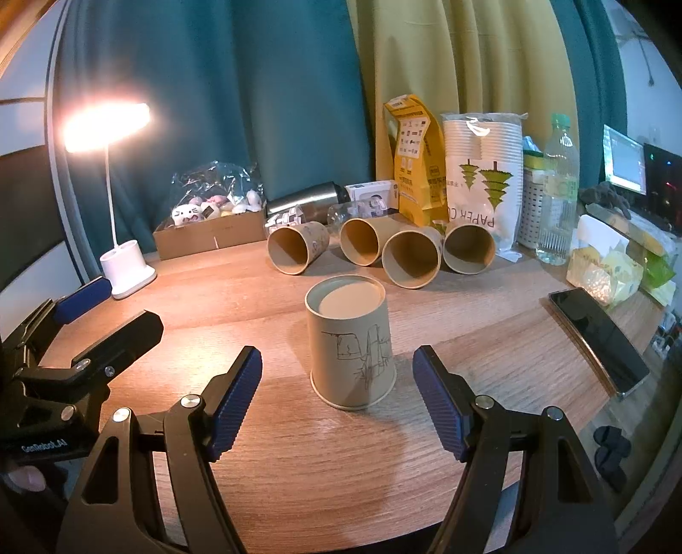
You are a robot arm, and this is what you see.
Need depth of the cardboard box seen at <235, 229> from the camera. (in millimeters) Leave out the unit.
493
How far off is the cardboard box seen at <235, 229> from the tan paper cup seen at <349, 331> (millimeters)? Leave out the unit.
420
Am I right that the tan paper cup seen at <349, 331> is wider than 30 millimeters?
yes
